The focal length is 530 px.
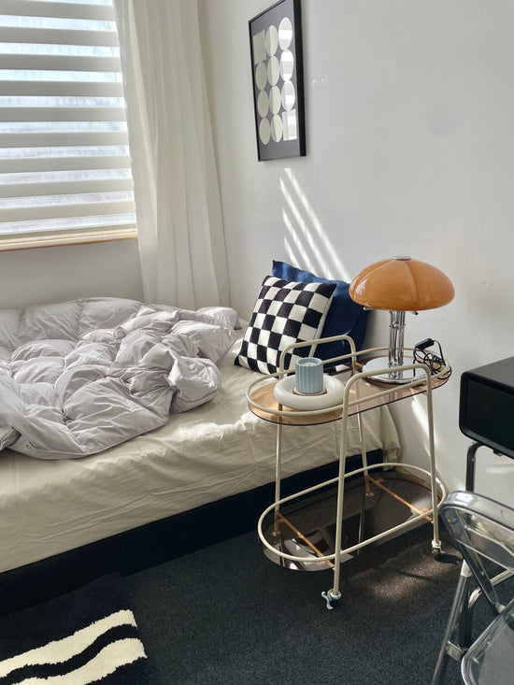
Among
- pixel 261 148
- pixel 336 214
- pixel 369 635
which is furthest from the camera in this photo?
pixel 261 148

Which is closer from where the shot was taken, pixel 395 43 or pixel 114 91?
pixel 395 43

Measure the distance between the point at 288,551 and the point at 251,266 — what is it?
1668 mm

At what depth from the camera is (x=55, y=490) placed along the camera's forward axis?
1527 mm

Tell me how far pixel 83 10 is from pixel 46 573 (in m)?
2.71

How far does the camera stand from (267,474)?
184 cm

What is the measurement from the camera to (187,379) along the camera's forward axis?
6.13 ft

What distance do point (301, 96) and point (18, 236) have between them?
1.69 m

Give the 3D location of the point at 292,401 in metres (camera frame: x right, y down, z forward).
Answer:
(0.10, 0.16, 1.47)

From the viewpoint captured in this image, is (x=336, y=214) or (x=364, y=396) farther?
(x=336, y=214)

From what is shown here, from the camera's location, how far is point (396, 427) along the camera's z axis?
2.11 metres

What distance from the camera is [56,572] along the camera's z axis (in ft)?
5.12

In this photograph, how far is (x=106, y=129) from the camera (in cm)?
294

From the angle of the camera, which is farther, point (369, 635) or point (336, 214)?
point (336, 214)

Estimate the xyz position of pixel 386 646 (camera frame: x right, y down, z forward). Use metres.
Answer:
(0.34, 0.80, 1.39)

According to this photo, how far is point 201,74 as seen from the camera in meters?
2.89

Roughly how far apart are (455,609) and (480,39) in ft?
4.76

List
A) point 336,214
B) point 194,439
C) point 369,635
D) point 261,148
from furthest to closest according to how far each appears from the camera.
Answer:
point 261,148 > point 336,214 > point 194,439 > point 369,635

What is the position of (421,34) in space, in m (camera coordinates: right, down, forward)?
(0.51, -0.95, 1.63)

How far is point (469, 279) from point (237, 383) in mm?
963

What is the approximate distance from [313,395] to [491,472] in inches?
26.4

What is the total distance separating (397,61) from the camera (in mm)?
1734

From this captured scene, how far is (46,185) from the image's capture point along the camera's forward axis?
2.88m
